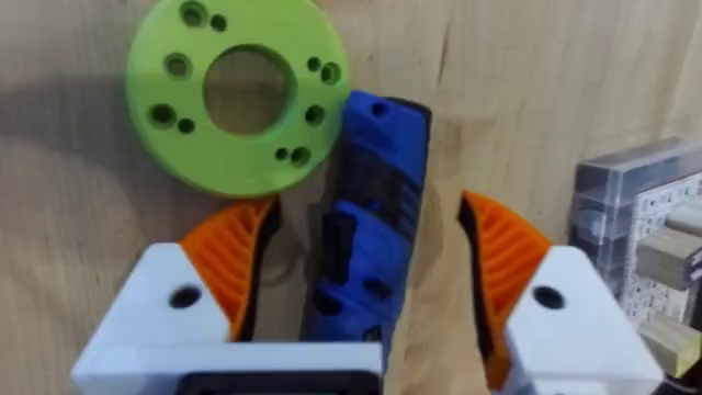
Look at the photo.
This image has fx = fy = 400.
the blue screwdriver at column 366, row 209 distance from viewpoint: 18 cm
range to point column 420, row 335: 27 cm
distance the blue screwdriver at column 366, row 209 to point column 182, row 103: 9 cm
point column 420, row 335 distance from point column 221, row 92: 20 cm
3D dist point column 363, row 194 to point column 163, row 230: 9 cm
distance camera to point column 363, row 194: 18 cm
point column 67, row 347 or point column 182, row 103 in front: Point column 182, row 103
